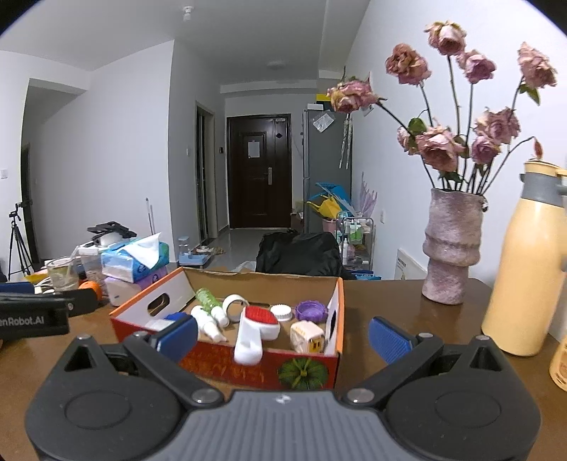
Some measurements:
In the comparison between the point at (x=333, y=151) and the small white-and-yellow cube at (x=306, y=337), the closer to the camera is the small white-and-yellow cube at (x=306, y=337).
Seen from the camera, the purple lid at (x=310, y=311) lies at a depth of 0.462 m.
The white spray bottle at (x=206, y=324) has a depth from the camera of 0.406 m.
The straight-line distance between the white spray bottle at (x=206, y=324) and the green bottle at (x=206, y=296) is 0.087 m.
